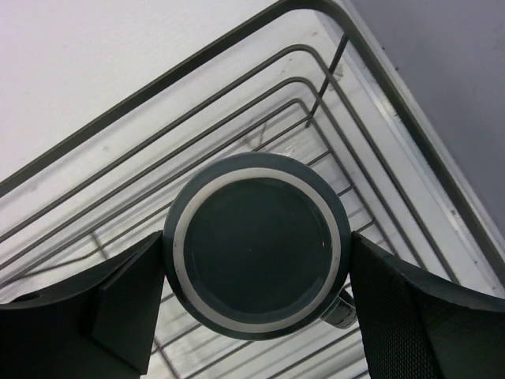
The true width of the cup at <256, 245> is eight centimetres.
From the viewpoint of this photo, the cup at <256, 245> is thirteen centimetres away.
